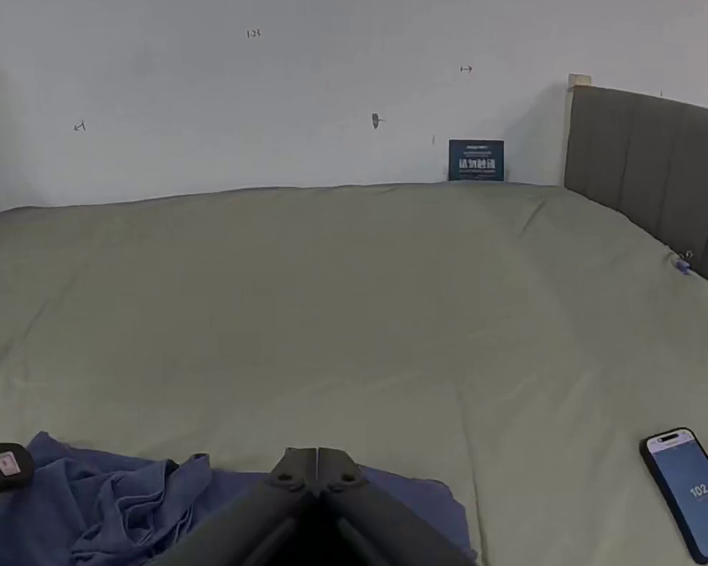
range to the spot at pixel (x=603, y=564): 24 centimetres
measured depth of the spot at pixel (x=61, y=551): 22 centimetres
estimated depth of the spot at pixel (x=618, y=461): 32 centimetres
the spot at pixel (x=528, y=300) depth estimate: 57 centimetres
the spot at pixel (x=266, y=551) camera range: 7 centimetres
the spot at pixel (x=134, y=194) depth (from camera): 122 centimetres
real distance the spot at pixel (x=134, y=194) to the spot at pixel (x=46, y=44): 64 centimetres
